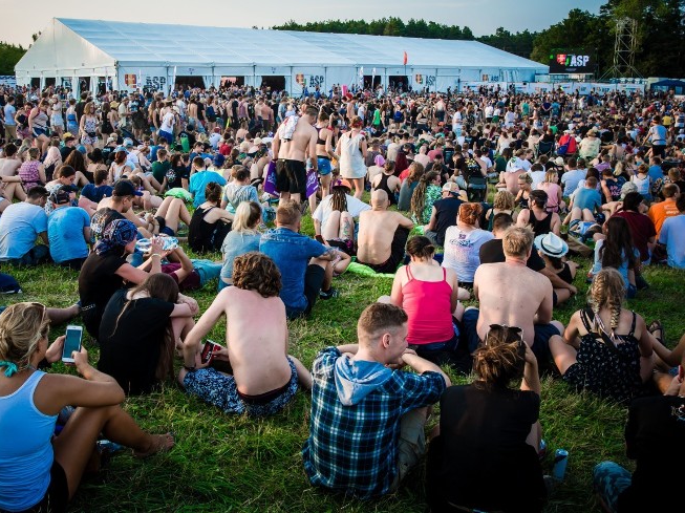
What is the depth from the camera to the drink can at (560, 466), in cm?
302.5
